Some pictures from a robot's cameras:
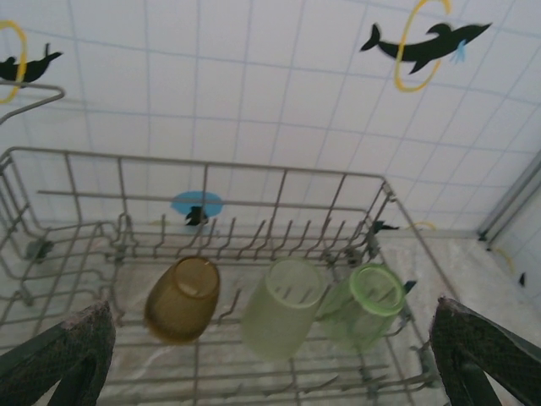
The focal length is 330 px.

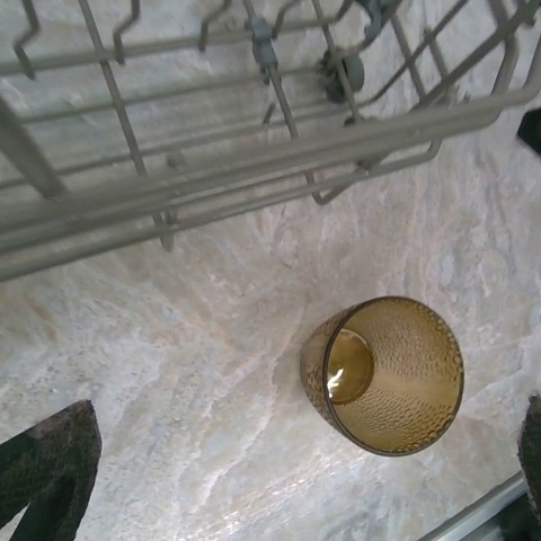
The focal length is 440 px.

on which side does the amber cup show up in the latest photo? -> Right
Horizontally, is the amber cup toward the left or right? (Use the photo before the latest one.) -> Left
